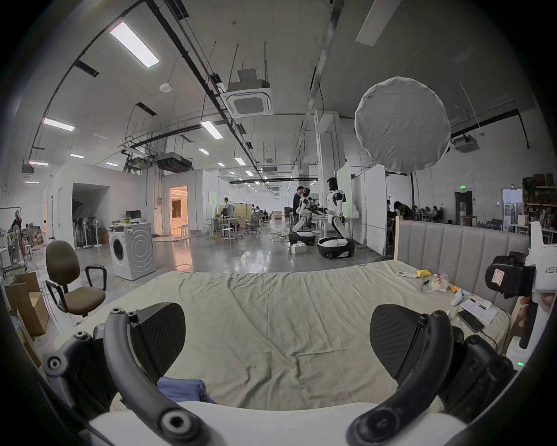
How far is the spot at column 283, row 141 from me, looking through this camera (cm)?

roughly 770.5 centimetres

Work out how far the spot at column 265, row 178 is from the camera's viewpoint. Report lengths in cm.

roughly 805.9 centimetres

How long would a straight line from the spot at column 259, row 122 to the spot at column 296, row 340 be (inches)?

roughly 307.8 inches

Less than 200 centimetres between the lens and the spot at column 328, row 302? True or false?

true

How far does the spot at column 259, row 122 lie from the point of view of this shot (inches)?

roughly 254.6 inches

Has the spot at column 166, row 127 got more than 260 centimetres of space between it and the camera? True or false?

true

